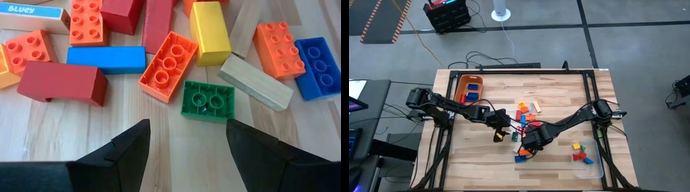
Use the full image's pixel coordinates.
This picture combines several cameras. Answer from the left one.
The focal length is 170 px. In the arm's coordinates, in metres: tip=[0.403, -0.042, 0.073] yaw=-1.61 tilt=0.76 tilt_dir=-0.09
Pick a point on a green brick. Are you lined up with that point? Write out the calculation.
Green brick: pixel (208, 100)
Going straight down, the gripper lands at: (180, 142)
Gap right in the image ≈ 0.026 m
Gap up in the image ≈ 0.035 m
Image right, in the arm's axes = (cos(yaw), sin(yaw)) = (cos(-1.61), sin(-1.61)) = (-0.039, -0.999)
Image up, in the arm's axes = (-sin(yaw), cos(yaw)) = (0.999, -0.039)
Move = gap right · image right + gap up · image up = 0.026 · (-0.039, -0.999) + 0.035 · (0.999, -0.039) = (0.034, -0.027) m
Goal = tip + move = (0.403, -0.042) + (0.034, -0.027) = (0.437, -0.069) m
Length of the move = √(0.034² + (-0.027)²) = 0.043 m
Lined up (within 0.02 m)? 0.043 ≥ 0.02, so no
